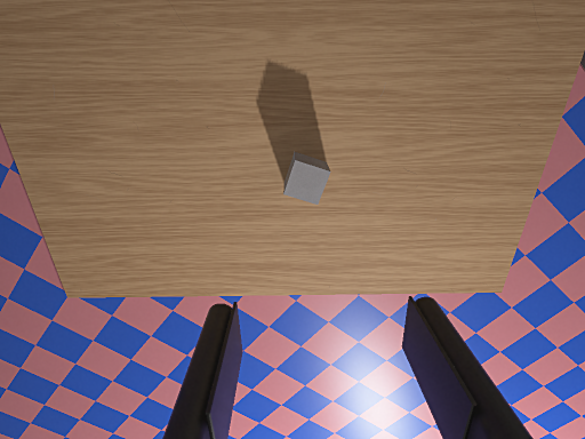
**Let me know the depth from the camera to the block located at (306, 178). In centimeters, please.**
The camera is 20.0 cm from the block located at (306, 178).

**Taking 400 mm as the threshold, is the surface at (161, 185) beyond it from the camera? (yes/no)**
no

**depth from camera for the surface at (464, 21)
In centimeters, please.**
I'd estimate 18.5 cm.

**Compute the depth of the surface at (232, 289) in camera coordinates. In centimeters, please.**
About 26.5 cm.

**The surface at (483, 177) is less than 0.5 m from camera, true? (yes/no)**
yes

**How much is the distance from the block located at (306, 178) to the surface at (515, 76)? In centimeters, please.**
~14.8 cm

